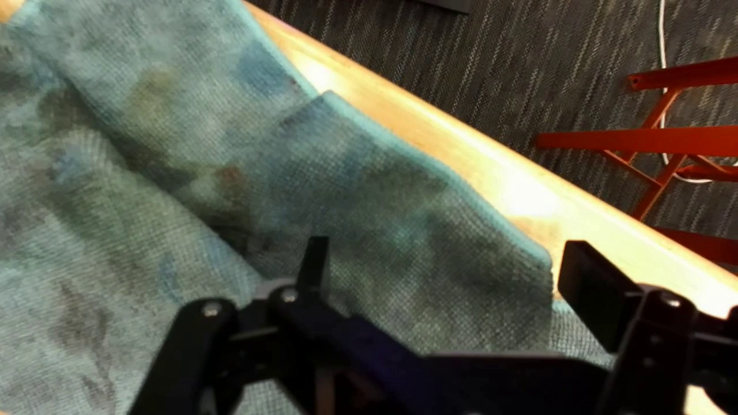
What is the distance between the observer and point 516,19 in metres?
1.030

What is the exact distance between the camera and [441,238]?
15.3cm

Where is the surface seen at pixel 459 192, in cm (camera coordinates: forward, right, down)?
(14.5, 3.1, -0.5)

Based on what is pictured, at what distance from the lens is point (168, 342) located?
9.3 centimetres

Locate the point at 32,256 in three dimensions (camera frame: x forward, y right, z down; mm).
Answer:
(166, -132, 19)

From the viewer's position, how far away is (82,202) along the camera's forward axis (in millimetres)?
149

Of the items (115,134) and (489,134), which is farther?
(489,134)

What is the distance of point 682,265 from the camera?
0.181 m

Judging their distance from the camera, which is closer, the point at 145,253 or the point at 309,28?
the point at 145,253

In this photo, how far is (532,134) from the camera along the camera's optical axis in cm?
108.0

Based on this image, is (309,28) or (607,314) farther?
(309,28)

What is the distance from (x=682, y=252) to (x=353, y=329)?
0.165 meters

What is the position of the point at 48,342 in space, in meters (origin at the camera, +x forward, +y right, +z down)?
(0.177, -0.134, 0.056)

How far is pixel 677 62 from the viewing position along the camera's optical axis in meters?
1.050

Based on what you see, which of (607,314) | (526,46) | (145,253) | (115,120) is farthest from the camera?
(526,46)

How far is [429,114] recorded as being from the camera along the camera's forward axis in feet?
0.574

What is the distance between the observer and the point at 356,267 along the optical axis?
17.1 centimetres

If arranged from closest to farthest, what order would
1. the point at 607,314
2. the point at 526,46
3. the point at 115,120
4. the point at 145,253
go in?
the point at 607,314
the point at 145,253
the point at 115,120
the point at 526,46

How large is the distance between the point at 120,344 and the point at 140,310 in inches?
0.89

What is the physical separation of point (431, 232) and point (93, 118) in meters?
0.134

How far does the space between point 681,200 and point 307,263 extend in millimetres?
1341

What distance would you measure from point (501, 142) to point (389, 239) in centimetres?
99.4

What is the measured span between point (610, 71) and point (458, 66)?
0.382 meters
